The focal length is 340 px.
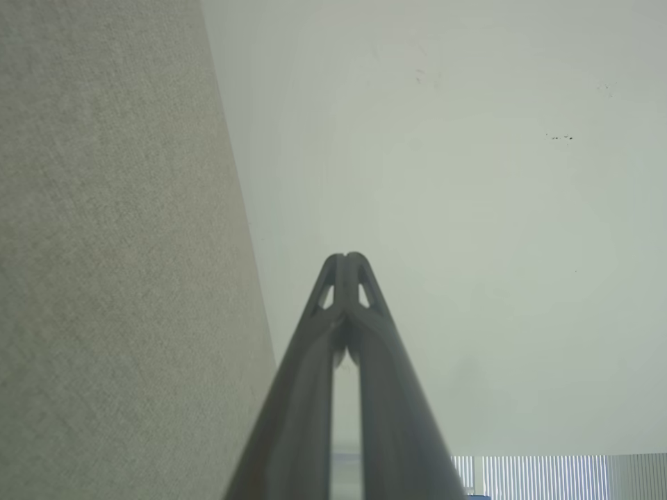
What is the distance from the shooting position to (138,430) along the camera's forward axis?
0.216 meters

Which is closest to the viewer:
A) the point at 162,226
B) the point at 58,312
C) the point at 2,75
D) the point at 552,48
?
the point at 2,75

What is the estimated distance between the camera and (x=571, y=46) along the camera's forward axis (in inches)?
17.86

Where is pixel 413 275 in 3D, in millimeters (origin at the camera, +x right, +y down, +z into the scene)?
(174, 55, 725)

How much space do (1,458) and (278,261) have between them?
59.2cm

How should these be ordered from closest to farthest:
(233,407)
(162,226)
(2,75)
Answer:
1. (2,75)
2. (162,226)
3. (233,407)

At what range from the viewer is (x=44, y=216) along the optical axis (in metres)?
0.152

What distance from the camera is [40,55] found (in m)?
0.144

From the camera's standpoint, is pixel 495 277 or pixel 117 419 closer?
pixel 117 419

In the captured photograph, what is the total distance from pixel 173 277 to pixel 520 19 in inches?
21.49

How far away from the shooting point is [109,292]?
0.189 metres

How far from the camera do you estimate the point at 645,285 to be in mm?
696

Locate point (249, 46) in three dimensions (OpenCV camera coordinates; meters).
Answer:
(-0.123, -0.299, 0.493)

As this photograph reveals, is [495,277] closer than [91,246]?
No

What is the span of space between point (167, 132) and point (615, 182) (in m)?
0.712

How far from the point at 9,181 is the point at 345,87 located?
464mm

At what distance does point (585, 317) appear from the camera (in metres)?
0.766

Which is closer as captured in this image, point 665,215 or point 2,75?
point 2,75

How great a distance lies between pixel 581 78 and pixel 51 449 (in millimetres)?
700

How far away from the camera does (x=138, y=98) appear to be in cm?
20.4

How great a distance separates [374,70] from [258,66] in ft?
0.576

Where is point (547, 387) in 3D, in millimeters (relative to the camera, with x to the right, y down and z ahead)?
(601, 387, 908)

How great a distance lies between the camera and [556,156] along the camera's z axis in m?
0.551
